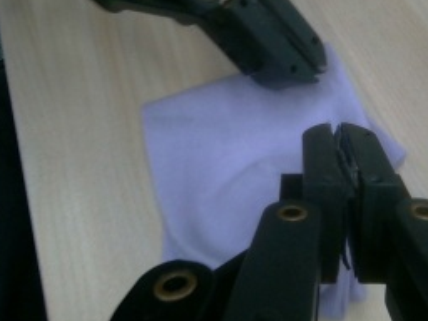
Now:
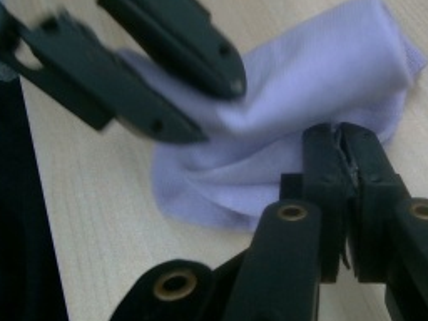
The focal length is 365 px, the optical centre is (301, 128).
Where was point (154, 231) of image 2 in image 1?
[135, 245]
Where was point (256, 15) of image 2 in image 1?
hidden
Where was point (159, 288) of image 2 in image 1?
on the gripper
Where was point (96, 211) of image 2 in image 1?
[80, 223]
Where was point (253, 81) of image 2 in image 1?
moved
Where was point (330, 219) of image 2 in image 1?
on the gripper
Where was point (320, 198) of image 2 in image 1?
on the gripper
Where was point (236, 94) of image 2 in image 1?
moved
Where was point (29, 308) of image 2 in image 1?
out of view
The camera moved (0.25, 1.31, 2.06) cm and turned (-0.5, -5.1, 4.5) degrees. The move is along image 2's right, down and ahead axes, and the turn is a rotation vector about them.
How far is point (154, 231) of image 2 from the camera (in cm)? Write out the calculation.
Same point in image 1: (135, 245)
Lens distortion: small
Corrected for the turn = (135, 245) rotated by (0.5, 5.1, -4.5) degrees = (182, 249)
Shift in x = 182 − 154 = 28 px
Pixels from centre = 182 − 301 = -119 px
Depth = (focal length × move right − pixels from centre × move ahead) ÷ shift = (365 × 0.25 − (-119) × 2.06) ÷ 28 = (91.25 − (-245.14)) ÷ 28 = 336.39 ÷ 28 = 12.0 cm
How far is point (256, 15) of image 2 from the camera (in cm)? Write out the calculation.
Same point in image 1: hidden, so can't triangulate
Depth by eye ≈ 15.2 cm
